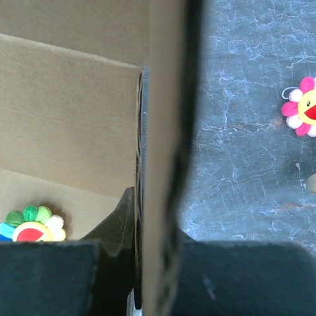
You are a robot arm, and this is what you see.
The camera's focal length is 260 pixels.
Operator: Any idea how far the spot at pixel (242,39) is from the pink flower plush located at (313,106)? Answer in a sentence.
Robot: The direct distance between the spot at pixel (242,39) and the pink flower plush located at (313,106) works out to 12 cm.
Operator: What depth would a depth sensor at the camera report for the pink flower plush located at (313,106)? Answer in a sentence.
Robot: The pink flower plush located at (313,106) lies at roughly 30 cm from the camera.
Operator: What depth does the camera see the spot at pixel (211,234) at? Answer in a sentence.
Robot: The spot at pixel (211,234) appears at a camera distance of 30 cm.
